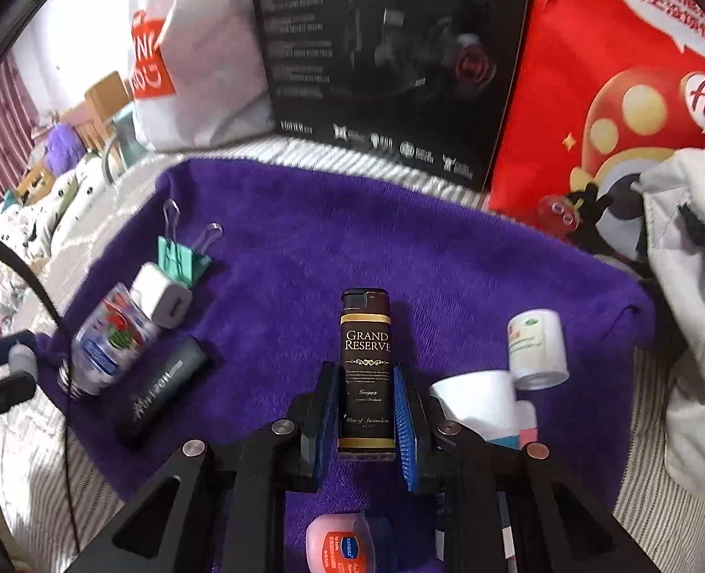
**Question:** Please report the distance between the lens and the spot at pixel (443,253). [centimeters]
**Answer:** Close to 15.8 cm.

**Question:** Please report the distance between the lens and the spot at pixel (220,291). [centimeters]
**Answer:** Close to 16.6 cm.

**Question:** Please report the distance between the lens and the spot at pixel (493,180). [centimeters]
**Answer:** Close to 18.8 cm.

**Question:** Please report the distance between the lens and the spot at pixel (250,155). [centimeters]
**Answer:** Close to 26.2 cm.

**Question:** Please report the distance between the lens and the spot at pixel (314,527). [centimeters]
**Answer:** Close to 8.6 cm.

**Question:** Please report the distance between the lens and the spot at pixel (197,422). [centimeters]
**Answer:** Close to 12.5 cm.

